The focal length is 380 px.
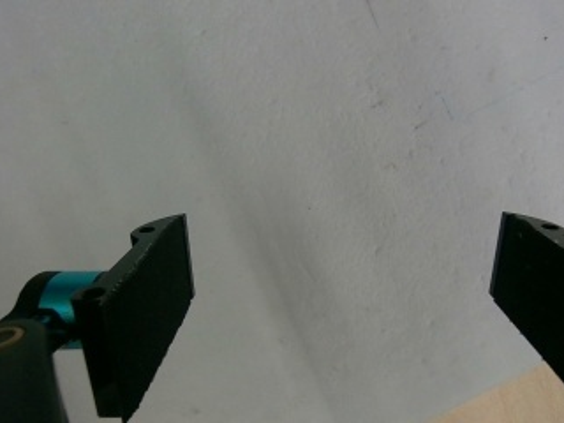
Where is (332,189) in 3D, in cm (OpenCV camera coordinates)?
(2.2, -1.0, 17.0)

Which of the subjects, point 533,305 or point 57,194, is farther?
point 57,194

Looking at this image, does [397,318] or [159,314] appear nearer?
[159,314]

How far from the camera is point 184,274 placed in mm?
106

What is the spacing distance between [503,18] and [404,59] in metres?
0.048

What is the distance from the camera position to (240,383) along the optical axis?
0.178m

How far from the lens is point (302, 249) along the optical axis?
0.565ft

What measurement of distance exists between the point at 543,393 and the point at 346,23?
0.211m

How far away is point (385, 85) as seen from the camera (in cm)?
16.6

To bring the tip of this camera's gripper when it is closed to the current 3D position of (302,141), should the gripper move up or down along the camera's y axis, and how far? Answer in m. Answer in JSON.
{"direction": "up", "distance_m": 0.037}

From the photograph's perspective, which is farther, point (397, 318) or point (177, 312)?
point (397, 318)

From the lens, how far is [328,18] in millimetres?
163

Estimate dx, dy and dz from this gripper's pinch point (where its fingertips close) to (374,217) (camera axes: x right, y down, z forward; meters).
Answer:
(0.027, -0.004, 0.059)

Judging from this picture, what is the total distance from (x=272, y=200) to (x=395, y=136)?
0.062m

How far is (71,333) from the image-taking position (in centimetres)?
7.3

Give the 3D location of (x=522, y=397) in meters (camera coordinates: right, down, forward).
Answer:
(0.127, 0.098, 0.195)

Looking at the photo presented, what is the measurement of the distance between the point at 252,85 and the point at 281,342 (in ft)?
0.379

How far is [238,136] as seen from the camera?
6.59 inches

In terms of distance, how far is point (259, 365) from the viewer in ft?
0.581

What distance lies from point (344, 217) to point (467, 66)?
8.7 cm

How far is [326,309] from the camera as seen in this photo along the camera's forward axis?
175 mm

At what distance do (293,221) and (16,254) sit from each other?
0.398 feet

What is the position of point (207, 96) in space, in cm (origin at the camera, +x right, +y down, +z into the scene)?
(-3.2, -4.9, 16.6)

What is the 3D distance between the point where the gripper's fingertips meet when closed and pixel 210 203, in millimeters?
75

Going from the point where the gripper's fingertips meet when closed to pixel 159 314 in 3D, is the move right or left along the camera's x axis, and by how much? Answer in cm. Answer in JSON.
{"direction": "left", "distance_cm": 4.1}
